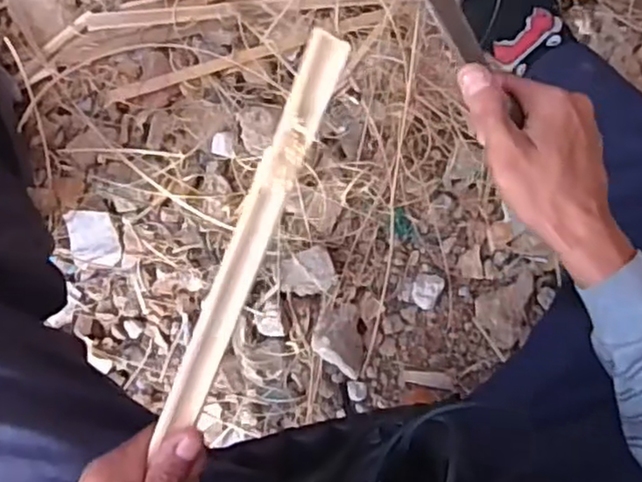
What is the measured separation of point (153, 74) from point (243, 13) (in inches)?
5.93

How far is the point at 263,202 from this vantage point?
351 millimetres

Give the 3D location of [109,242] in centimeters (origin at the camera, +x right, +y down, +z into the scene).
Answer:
(-29.9, 0.2, 94.3)

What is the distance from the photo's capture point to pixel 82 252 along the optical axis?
94.0 centimetres

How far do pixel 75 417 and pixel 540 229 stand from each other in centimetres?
35.6

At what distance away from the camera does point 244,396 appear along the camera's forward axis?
0.914 metres

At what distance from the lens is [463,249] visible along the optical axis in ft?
3.102

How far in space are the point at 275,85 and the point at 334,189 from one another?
16.7 centimetres

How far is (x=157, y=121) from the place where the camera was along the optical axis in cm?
95.2

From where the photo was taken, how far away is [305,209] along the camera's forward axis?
93.4 centimetres

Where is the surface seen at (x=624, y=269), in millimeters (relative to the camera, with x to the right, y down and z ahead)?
(192, 18, 421)

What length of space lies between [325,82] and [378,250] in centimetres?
60.2

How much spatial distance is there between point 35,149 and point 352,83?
0.458m

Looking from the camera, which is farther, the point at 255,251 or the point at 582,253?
the point at 582,253

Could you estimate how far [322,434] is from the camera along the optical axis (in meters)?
0.681

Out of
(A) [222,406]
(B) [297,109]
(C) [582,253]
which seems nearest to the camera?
(B) [297,109]

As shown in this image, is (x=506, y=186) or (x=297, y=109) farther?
(x=506, y=186)

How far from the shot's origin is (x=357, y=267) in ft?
3.045

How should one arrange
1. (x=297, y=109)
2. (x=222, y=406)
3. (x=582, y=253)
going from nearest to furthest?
(x=297, y=109) < (x=582, y=253) < (x=222, y=406)

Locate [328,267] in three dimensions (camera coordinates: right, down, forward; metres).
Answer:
(0.011, 0.036, 0.908)

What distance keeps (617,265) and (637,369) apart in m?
0.069

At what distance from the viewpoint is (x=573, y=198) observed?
1.398 ft
